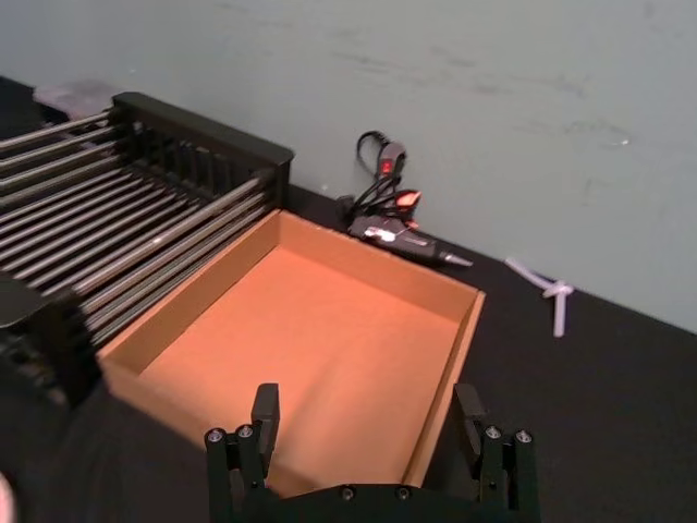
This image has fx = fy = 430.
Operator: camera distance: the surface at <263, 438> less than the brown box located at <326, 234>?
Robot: yes
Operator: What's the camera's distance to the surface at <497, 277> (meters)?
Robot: about 0.433 meters
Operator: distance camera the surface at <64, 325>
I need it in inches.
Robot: about 9.4 inches
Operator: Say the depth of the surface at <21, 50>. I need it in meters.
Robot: about 0.628 meters
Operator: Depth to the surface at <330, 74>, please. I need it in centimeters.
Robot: about 42.9 centimeters
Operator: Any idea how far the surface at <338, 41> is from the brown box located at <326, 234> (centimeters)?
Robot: about 18.7 centimeters
